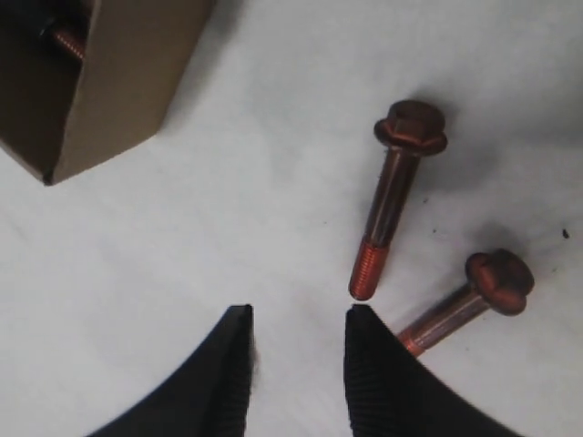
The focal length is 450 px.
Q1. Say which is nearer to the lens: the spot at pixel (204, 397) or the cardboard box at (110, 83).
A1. the spot at pixel (204, 397)

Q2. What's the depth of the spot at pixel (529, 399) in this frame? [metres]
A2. 0.152 m

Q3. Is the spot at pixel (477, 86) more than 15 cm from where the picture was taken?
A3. no

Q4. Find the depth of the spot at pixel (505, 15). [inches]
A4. 4.4 in

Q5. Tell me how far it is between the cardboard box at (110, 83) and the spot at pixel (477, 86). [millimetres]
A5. 98 mm

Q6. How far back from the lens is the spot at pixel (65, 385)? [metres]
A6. 0.299 m

